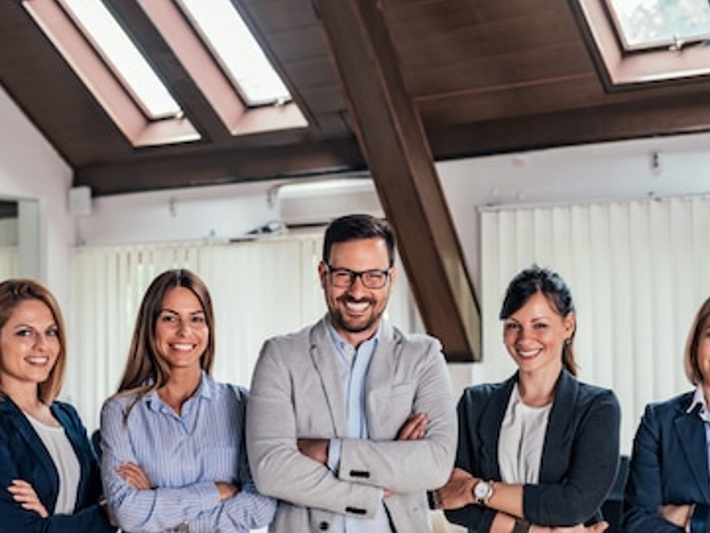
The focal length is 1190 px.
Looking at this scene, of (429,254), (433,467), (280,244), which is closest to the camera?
(433,467)

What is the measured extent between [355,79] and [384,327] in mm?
3709

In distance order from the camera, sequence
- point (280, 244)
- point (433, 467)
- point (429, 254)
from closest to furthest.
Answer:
point (433, 467) → point (429, 254) → point (280, 244)

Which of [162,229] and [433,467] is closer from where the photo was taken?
[433,467]

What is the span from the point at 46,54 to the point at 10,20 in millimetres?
304

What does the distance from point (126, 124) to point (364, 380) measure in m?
6.04

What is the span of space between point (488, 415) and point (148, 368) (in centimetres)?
76

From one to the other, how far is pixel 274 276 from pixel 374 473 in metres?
5.46

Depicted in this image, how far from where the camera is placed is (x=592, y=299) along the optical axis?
21.3ft

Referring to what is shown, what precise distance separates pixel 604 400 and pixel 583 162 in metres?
4.26

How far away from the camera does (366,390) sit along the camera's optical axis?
254 cm

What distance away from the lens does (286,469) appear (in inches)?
94.7

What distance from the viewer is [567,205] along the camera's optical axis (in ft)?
21.7

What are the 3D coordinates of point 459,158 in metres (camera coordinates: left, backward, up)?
(-0.61, -7.12, 0.64)

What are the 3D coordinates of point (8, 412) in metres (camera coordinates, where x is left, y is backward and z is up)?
(0.75, -2.55, -0.31)

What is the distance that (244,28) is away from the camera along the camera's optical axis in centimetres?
734

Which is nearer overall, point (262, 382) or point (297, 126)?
point (262, 382)

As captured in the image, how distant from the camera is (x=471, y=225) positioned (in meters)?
7.05

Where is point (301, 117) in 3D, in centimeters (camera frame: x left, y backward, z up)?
(34, -756, 94)

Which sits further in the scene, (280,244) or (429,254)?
(280,244)

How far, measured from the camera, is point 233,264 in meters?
8.03

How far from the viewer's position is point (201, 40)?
293 inches

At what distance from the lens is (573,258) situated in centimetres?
659
